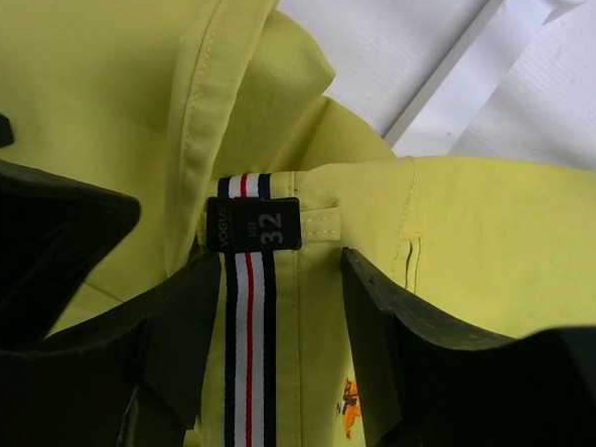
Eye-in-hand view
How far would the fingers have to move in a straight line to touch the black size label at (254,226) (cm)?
About 2.1 cm.
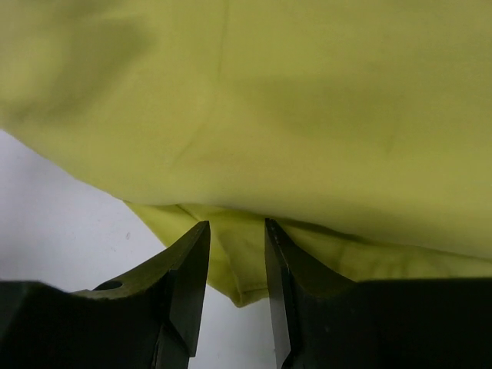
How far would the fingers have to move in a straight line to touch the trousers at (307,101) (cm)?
About 6.8 cm.
